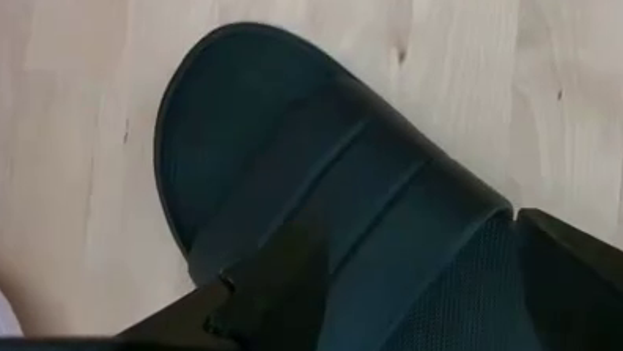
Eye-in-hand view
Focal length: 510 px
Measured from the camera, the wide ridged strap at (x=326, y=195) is 18.1 cm away.
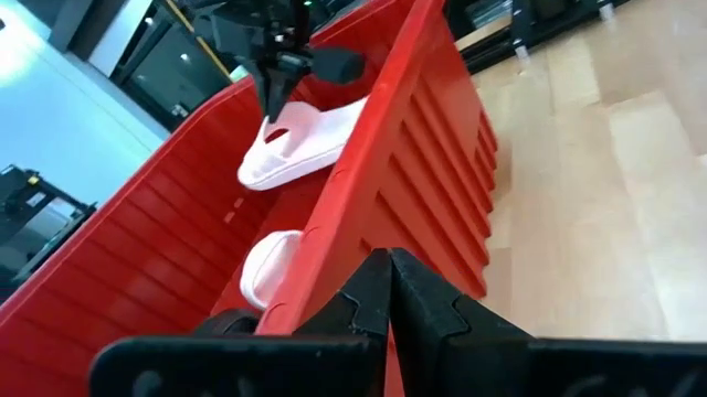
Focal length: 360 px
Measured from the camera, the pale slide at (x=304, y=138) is 44.6 cm away.
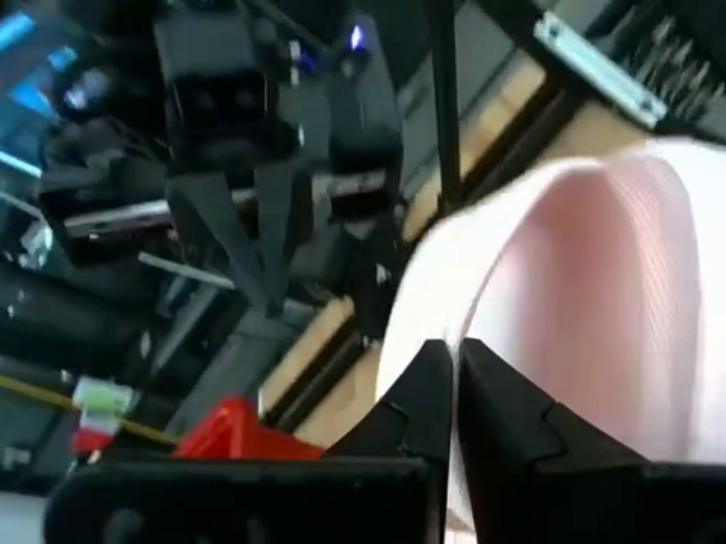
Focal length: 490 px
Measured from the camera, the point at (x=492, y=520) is 7.3 cm away.
